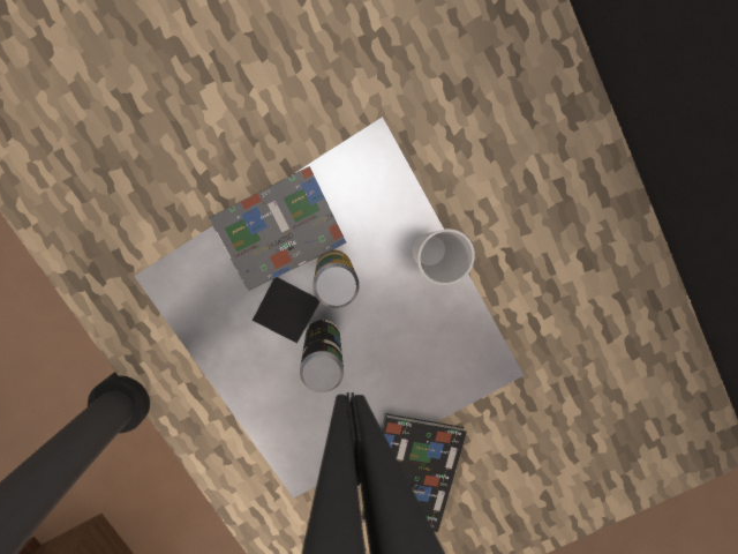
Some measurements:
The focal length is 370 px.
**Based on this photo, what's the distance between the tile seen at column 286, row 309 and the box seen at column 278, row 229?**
12.6 cm

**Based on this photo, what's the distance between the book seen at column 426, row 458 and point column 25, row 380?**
169.6 cm

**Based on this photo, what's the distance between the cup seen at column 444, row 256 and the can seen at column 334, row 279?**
20.6 cm

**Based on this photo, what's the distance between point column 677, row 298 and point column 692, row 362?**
11.1 cm

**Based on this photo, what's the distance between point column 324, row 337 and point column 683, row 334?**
55.6 cm

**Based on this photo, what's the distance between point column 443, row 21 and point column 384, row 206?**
24.9 cm

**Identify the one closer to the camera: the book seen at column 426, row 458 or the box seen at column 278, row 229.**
The box

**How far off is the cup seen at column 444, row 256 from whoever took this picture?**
55.6 cm

